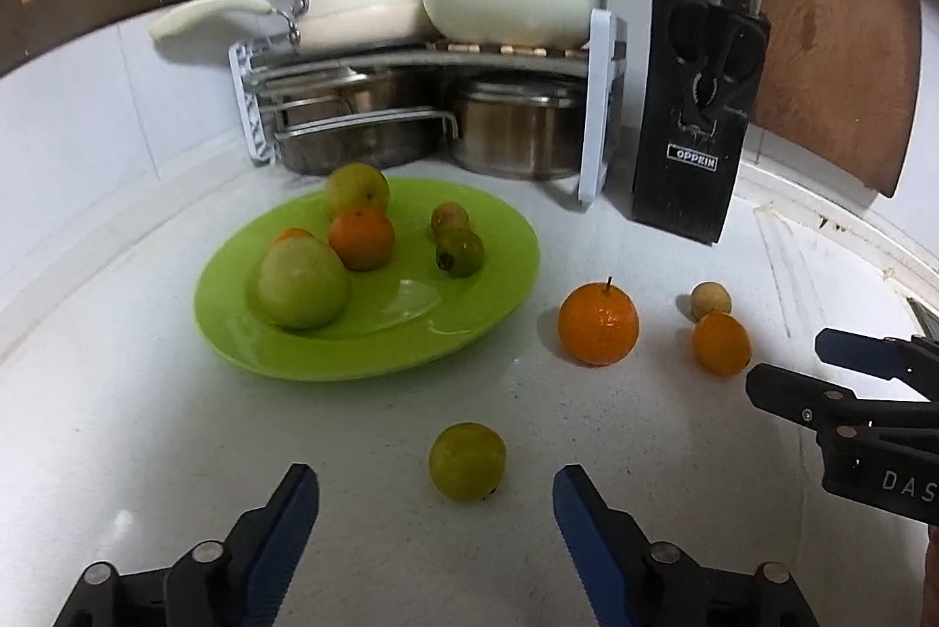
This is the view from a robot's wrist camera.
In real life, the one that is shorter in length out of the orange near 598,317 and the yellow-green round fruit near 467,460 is the yellow-green round fruit.
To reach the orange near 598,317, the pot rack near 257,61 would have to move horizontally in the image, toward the right.
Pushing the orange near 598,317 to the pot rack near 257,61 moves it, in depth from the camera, farther
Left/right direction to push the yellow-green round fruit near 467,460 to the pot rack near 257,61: left.
